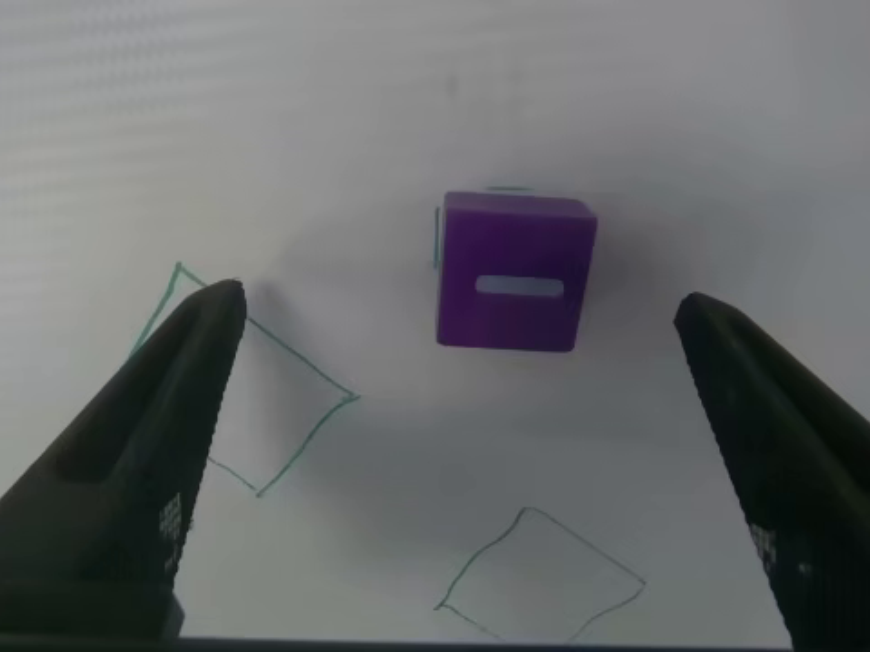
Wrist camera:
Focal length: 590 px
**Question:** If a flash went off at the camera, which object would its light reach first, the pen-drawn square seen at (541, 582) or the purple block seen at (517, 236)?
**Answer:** the purple block

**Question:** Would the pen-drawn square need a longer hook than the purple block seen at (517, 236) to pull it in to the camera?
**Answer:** yes

